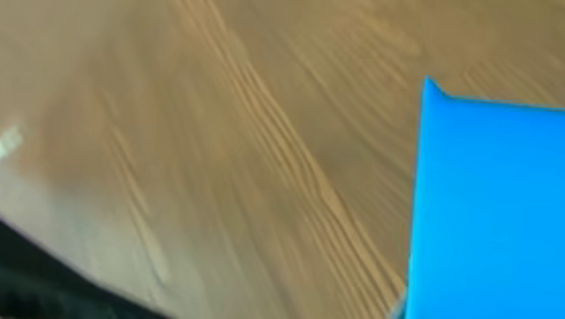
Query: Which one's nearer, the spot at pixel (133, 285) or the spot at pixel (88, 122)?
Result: the spot at pixel (133, 285)
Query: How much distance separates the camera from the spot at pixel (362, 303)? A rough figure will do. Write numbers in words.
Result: forty-three centimetres
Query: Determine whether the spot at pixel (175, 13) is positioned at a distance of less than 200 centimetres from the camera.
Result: yes
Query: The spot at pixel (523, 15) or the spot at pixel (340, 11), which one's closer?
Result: the spot at pixel (523, 15)
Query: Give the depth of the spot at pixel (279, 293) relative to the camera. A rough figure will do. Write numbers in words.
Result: forty-nine centimetres
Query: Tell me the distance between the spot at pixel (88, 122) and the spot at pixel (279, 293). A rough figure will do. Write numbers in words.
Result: forty-five centimetres
